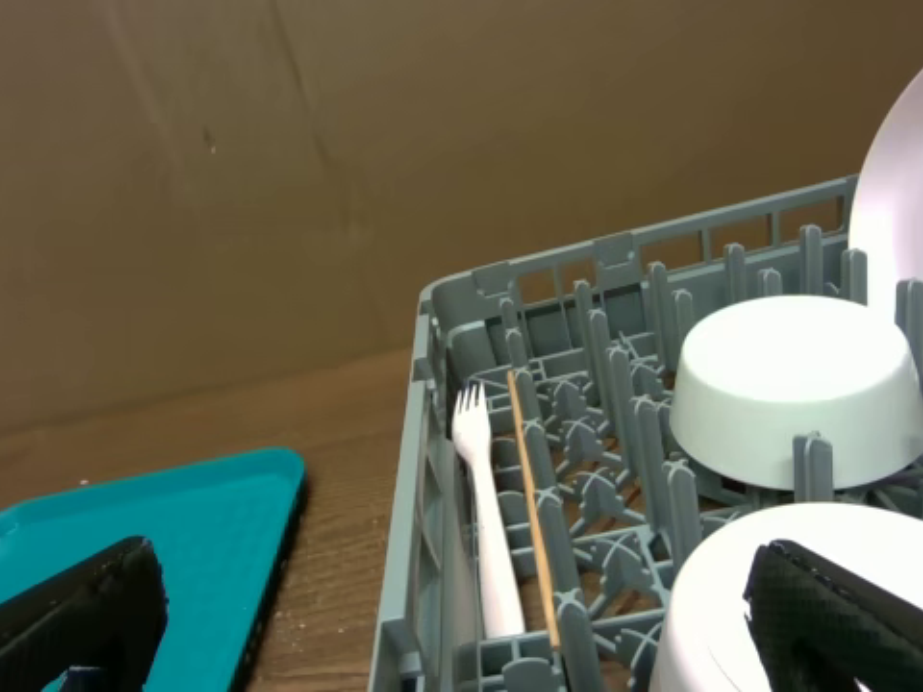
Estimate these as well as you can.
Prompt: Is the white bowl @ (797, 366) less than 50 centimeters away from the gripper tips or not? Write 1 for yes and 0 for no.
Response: 1

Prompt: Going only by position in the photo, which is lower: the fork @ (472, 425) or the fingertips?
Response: the fingertips

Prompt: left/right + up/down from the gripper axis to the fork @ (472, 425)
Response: right: 8 millimeters / down: 123 millimeters

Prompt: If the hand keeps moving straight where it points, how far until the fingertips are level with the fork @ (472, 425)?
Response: 239 millimeters

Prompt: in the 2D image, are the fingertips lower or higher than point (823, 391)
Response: lower

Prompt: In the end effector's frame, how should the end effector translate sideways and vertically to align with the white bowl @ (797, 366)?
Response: right: 153 millimeters / down: 55 millimeters

